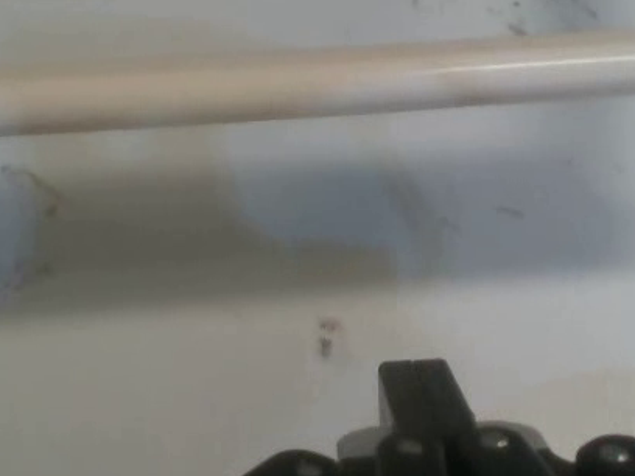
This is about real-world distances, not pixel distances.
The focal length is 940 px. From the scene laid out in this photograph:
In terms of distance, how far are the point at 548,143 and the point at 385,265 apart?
89mm

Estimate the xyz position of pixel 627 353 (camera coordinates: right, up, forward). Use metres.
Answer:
(0.111, -0.042, 0.351)

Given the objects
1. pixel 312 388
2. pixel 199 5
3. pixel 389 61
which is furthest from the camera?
pixel 199 5

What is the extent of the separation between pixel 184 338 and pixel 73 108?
0.398 ft

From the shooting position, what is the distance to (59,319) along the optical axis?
0.329 m

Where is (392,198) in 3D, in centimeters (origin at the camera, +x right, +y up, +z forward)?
(2.9, 1.5, 36.8)

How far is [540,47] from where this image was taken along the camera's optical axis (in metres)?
0.251

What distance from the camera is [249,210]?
35.8 centimetres

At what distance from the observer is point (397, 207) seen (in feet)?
1.202

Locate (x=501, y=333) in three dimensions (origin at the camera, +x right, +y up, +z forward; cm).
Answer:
(6.7, -3.5, 34.8)

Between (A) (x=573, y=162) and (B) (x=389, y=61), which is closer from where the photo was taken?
(B) (x=389, y=61)

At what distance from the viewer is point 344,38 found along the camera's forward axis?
1.313 ft

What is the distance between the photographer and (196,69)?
0.241 metres

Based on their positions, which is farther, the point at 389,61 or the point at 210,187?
the point at 210,187

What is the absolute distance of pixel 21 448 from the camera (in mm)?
307

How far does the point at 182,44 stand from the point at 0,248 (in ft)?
0.378

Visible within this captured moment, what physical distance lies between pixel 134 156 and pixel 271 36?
3.20 inches

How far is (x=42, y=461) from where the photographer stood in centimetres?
30.6

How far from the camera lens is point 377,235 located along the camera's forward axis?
360 millimetres

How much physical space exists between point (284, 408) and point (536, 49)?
148mm

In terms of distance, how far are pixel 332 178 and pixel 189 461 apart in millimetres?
123

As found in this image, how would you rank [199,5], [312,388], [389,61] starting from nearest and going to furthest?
[389,61]
[312,388]
[199,5]
